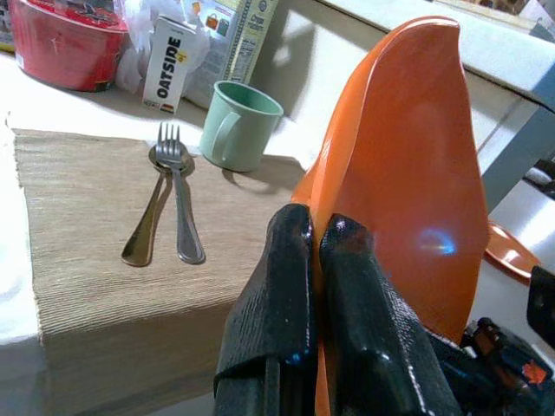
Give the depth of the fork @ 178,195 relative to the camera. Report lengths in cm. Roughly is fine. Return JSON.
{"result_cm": 33}
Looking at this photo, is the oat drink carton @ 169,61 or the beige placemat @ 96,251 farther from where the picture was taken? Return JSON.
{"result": "oat drink carton"}
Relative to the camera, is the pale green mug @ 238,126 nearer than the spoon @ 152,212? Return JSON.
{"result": false}
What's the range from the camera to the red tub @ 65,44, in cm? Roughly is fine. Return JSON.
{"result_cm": 39}
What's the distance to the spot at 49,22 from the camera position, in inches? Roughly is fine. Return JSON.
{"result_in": 15}
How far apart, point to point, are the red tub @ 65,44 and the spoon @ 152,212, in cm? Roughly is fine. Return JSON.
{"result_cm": 25}
